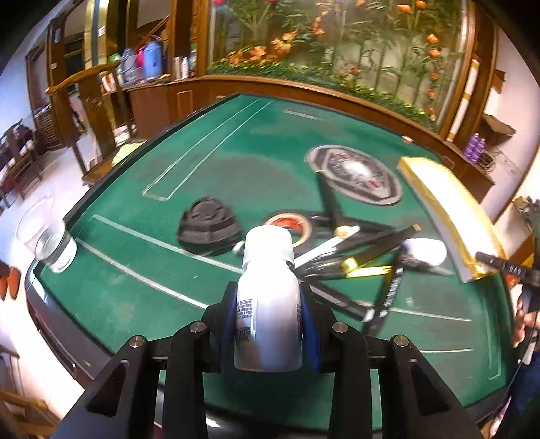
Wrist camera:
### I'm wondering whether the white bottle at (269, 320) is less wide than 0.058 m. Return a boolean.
True

